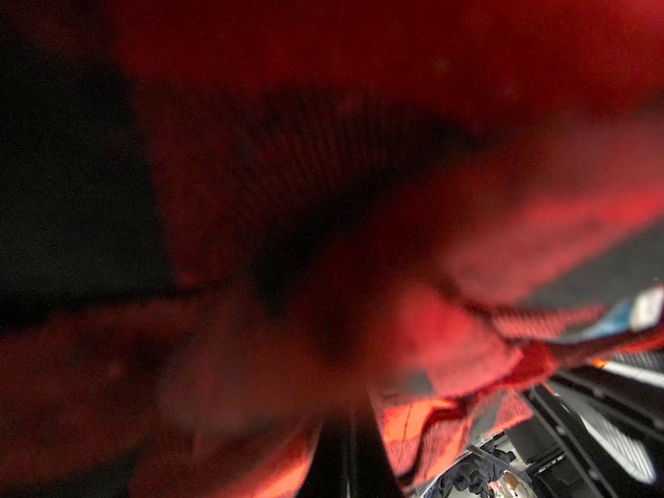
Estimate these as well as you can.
The spot at pixel (x=347, y=479) appears at a camera distance of 6.2 centimetres.
The spot at pixel (x=365, y=415) is at a depth of 7.9 centimetres.
The spot at pixel (x=332, y=442) is at a depth of 7.0 centimetres.
The distance from the camera to the spot at pixel (x=363, y=426) is 7.4 centimetres.
The distance between the lens and the spot at pixel (x=330, y=462) is 6.5 centimetres.
The spot at pixel (x=385, y=455) is at a depth of 6.6 centimetres.
Along the camera's viewing axis, the spot at pixel (x=369, y=430) is 7.3 centimetres out.
